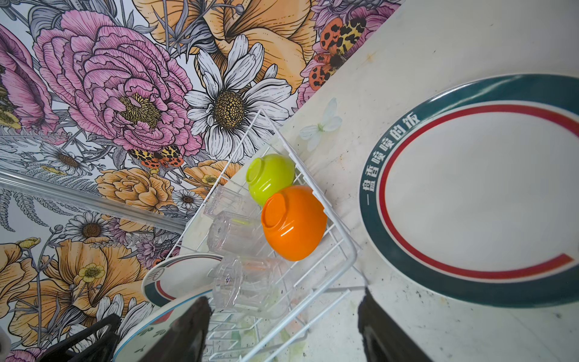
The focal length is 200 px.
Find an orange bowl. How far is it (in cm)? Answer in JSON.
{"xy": [294, 219], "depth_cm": 27.7}
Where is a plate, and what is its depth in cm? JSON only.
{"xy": [469, 192], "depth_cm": 19.5}
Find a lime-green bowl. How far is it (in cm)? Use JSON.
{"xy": [270, 174], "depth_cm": 36.4}
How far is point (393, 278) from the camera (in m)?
0.228
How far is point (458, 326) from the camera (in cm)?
17.7
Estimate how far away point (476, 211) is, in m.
0.187
